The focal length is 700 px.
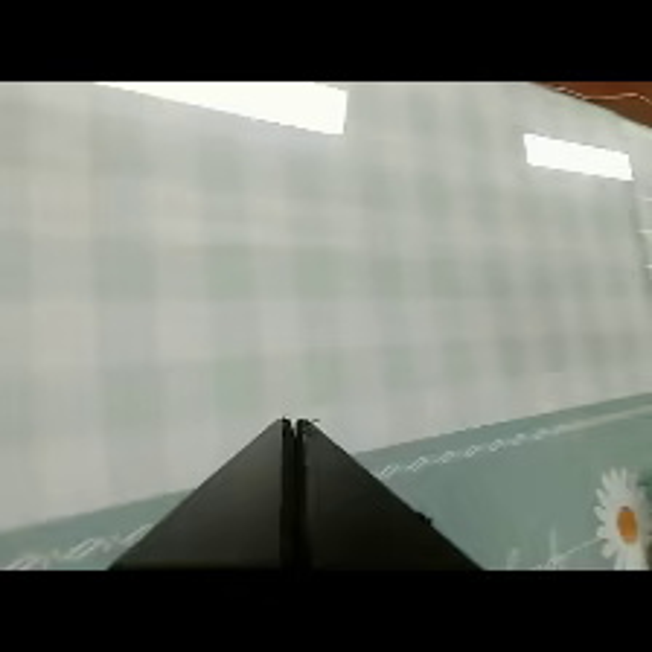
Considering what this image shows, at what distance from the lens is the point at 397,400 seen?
0.56m

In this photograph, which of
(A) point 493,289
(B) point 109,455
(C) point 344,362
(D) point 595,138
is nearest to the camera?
(B) point 109,455

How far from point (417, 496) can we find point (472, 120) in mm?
398

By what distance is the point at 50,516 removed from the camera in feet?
1.26

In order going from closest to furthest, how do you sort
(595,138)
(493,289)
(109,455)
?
(109,455) < (493,289) < (595,138)

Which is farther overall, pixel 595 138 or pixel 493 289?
pixel 595 138

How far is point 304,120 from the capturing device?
22.32 inches

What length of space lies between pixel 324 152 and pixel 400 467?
26.1cm

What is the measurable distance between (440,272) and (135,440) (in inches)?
12.99

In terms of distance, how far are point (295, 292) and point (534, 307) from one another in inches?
11.91

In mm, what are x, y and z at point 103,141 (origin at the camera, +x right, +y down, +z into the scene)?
(-129, -126, 450)

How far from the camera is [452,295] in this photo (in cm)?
63.4

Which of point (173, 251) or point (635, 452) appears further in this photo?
point (635, 452)

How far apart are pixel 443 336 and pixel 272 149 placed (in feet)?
0.72

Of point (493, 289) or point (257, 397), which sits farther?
point (493, 289)

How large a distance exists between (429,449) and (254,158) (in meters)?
0.27

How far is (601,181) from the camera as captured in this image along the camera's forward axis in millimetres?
860

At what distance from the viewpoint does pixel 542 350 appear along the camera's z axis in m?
0.70

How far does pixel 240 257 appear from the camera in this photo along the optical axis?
1.636 feet

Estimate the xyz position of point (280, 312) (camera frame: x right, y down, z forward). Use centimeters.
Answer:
(-1.7, -1.8, 51.1)

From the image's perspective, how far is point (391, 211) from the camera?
609 millimetres

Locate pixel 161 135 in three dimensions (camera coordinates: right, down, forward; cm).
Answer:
(-9.7, -13.8, 47.8)

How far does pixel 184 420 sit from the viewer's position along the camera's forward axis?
0.45 metres
